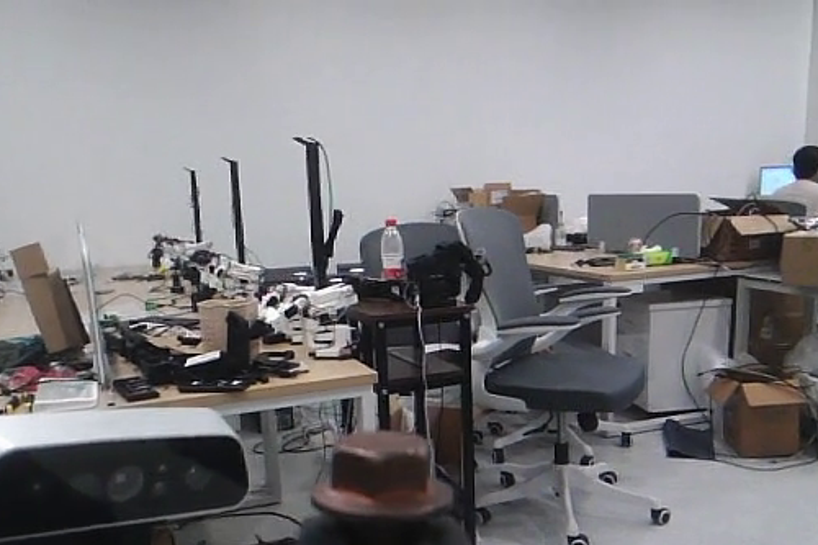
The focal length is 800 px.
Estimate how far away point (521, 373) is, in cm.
262.0
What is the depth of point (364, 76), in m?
4.198
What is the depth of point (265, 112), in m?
4.097
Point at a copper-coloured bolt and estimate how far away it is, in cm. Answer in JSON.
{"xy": [380, 470], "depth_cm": 11.7}
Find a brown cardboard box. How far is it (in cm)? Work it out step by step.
Location: (761, 409)
Edge pixels: (754, 458), (760, 381)
Size in pixels = √((760 - 754)² + (458 - 381)²) = 77 px
Real size ≈ 29.1 cm
Distance = focal length × real size / size in pixels = 800 × 29.1 / 77 = 302.3 cm
